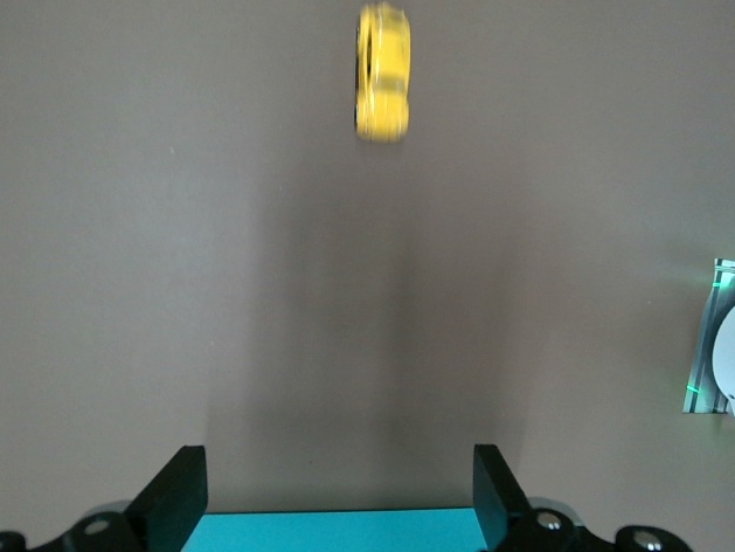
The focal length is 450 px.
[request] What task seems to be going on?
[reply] The gripper seems to be approaching a yellow toy car, perhaps to pick it up.
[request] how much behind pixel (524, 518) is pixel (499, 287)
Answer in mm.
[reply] 362
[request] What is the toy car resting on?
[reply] The toy car is on a plain grey-brown surface.
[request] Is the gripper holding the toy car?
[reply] No, it isn't.
